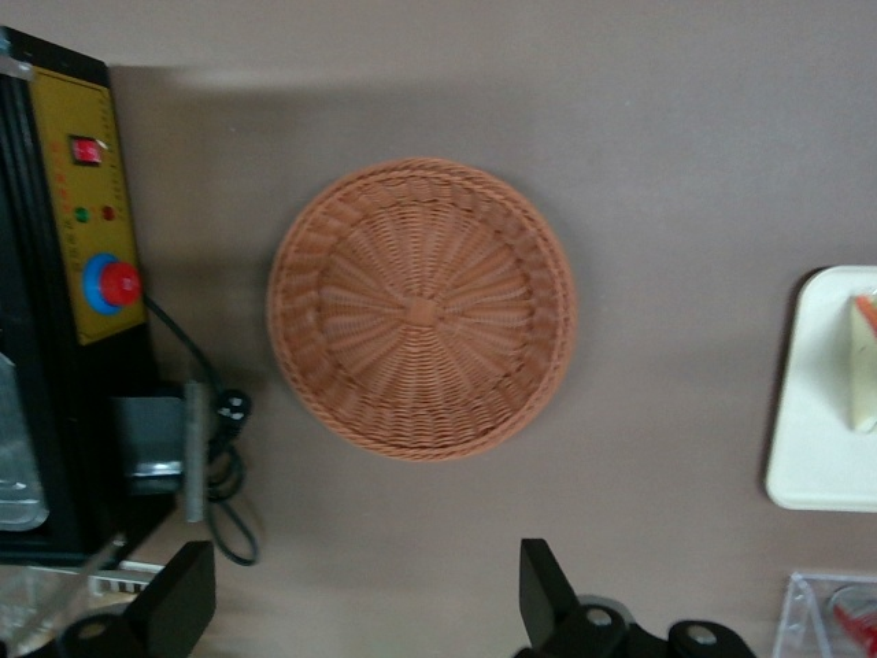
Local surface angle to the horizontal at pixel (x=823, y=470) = 1°
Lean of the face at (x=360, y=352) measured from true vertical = 89°
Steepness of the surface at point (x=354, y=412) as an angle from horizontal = 47°
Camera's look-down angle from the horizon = 76°
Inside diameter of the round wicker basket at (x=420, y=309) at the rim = 27 centimetres
